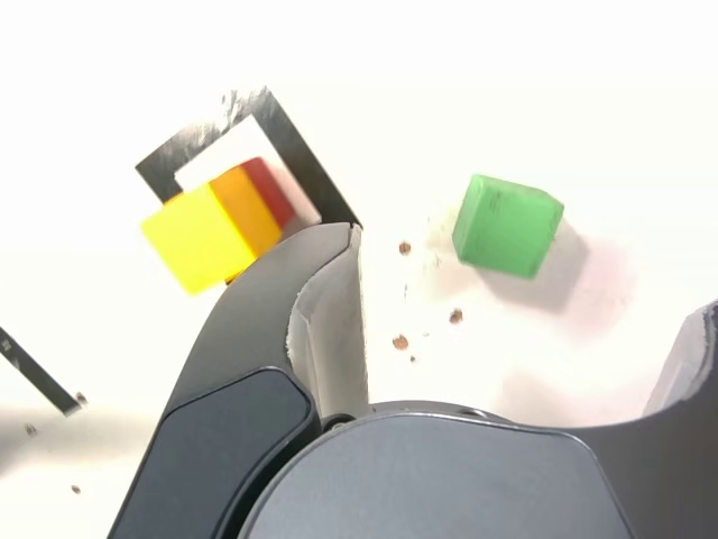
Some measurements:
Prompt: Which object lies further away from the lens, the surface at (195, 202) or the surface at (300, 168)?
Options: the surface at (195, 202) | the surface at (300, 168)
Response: the surface at (300, 168)

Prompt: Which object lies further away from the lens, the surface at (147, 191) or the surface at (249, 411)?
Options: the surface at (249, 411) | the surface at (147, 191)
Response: the surface at (147, 191)

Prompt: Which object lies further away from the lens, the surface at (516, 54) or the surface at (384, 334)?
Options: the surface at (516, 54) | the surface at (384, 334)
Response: the surface at (384, 334)

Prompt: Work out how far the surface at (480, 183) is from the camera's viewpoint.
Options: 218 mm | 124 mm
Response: 218 mm

